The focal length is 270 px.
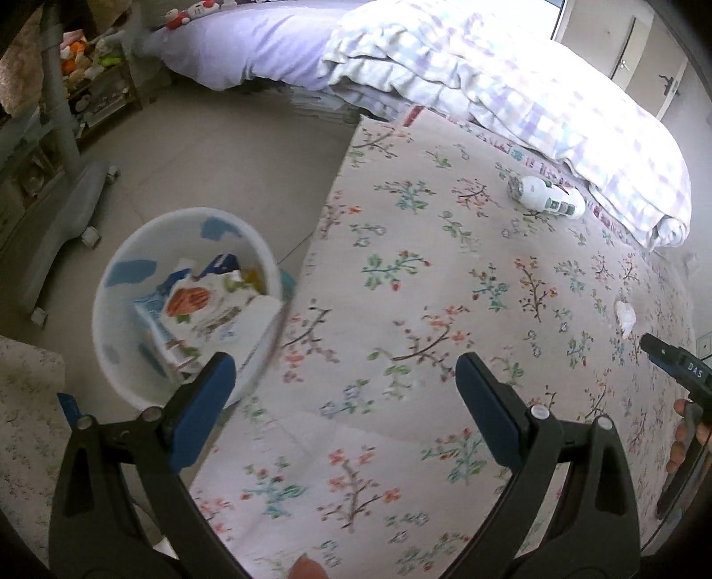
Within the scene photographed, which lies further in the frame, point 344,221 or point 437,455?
point 344,221

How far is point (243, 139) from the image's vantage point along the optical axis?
29.40 inches

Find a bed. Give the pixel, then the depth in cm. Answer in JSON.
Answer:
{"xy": [445, 290], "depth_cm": 19.7}

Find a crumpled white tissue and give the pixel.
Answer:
(625, 314)

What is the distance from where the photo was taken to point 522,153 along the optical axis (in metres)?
0.284

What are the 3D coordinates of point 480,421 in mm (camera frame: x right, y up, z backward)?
(48, -50, -80)

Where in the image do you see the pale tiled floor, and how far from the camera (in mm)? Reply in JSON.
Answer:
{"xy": [232, 152], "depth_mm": 715}

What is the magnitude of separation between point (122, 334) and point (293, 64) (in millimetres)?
624

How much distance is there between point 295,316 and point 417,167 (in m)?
0.190

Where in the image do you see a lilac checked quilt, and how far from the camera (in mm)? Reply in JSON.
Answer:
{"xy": [512, 80], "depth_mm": 245}

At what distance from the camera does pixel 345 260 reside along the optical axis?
201mm

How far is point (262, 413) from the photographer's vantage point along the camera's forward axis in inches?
5.91

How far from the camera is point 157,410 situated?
0.064 meters

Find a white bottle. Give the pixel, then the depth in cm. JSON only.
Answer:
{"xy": [550, 198], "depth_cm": 22.2}

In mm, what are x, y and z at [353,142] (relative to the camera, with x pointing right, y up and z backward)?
(9, 144, -261)

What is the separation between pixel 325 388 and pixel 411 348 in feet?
0.204

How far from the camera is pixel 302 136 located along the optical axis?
75.9cm

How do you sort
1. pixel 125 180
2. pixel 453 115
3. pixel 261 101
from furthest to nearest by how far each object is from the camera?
pixel 261 101 → pixel 125 180 → pixel 453 115

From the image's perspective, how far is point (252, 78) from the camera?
0.615 m

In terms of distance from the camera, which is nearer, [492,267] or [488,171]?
[492,267]

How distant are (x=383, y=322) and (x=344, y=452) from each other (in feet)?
0.294

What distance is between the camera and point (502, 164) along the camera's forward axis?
272mm

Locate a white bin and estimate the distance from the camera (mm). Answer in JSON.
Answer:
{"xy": [134, 348], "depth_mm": 213}
